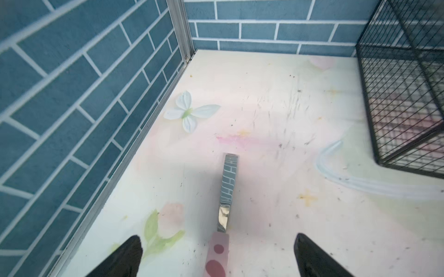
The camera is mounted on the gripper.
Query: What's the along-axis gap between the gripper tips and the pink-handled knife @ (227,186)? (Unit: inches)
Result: 4.8 inches.
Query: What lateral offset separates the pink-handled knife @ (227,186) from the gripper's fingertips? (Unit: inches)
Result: Right by 0.8 inches.
